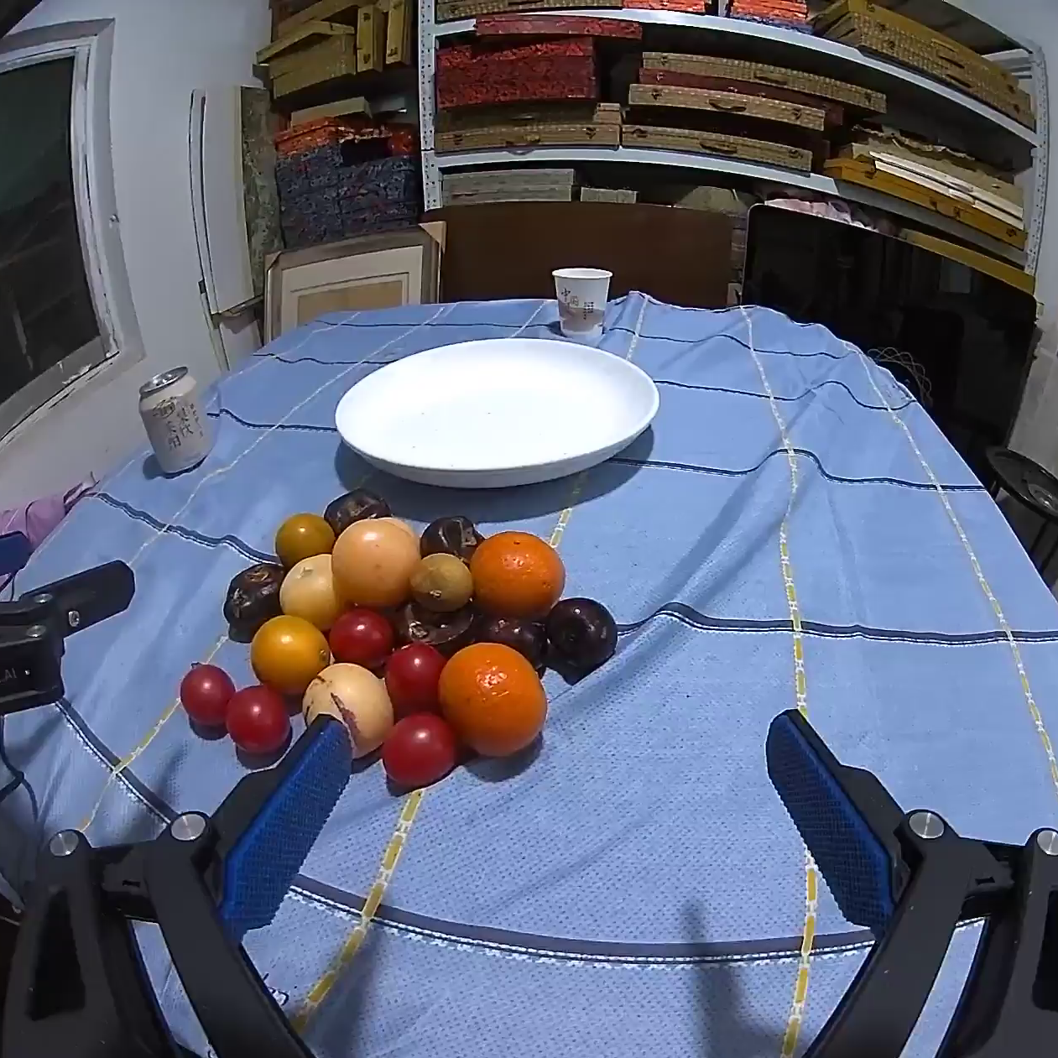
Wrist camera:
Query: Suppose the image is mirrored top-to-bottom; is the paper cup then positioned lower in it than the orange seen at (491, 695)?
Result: yes
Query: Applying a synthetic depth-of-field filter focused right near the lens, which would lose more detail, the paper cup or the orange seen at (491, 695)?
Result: the paper cup
